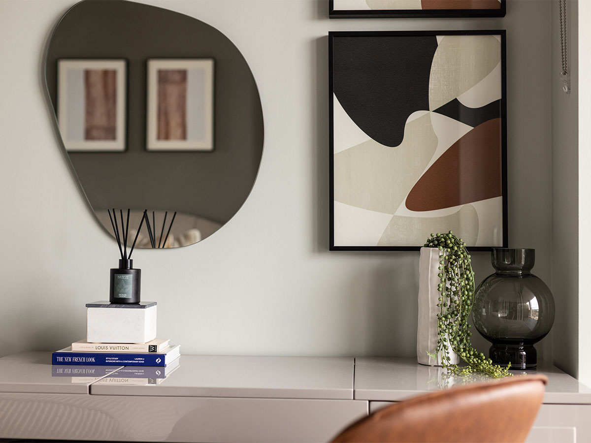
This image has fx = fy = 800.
Checking: how far is the white ceramic vase at pixel [429, 309] from the string of pearls plant at pixel [458, 309]?
Options: 0.12 m | 0.06 m
0.06 m
Depth estimate for the smoke grey glass vase at pixel [513, 309], please.
Options: 1.60 m | 1.06 m | 0.70 m
1.60 m
Find the depth of the string of pearls plant.
Options: 0.93 m | 0.53 m | 1.62 m
1.62 m
Find the depth of the surface at [351, 136].
Options: 2.67 m | 1.77 m
1.77 m
the book with blue cover further than 0.77 m from cam
Options: No | Yes
Yes
How much distance separates the camera from the white ceramic vase at pixel [429, 309]?
Options: 2.41 m | 1.65 m
1.65 m
